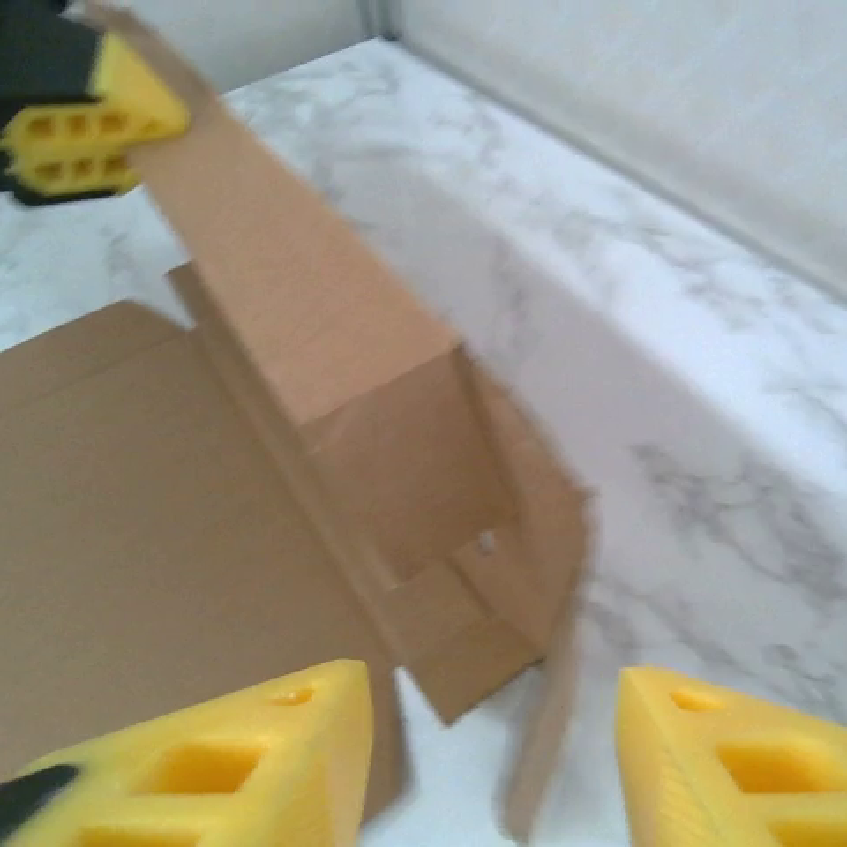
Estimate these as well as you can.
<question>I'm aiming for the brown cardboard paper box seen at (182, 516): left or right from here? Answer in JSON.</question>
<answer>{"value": "left"}</answer>
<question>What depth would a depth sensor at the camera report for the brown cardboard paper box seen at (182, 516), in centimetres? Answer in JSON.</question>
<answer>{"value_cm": 35.5}</answer>
